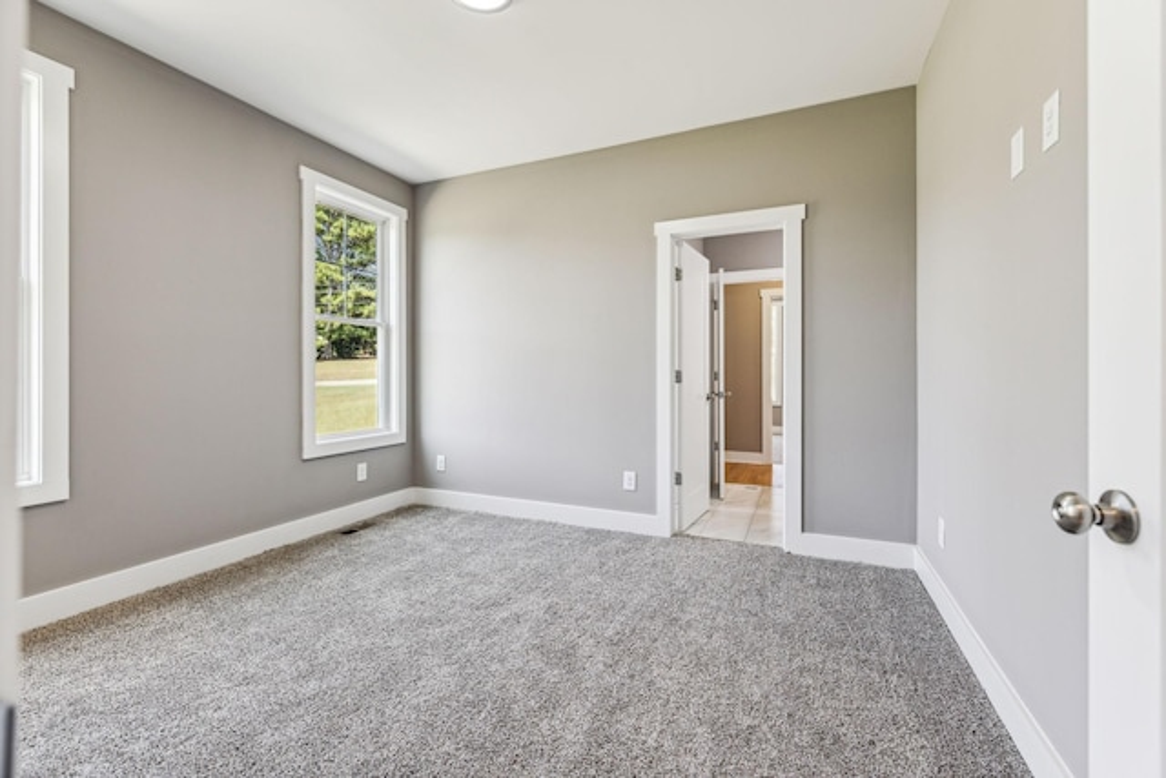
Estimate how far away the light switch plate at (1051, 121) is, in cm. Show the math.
Endpoints: (1050, 95), (1050, 148)
True span ~ 13.2 cm
Span in pixels = 148 - 95 = 53 px
Focal length ~ 550 px
Depth = focal length * true span / span in pixels = 550 * 13.2 / 53 = 137.0 cm
